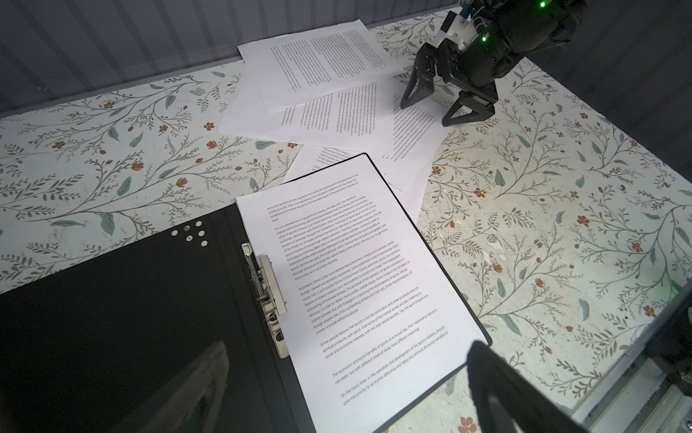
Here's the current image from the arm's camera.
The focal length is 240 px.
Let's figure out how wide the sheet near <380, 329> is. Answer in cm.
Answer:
21.4
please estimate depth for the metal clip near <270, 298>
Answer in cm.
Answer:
28.9
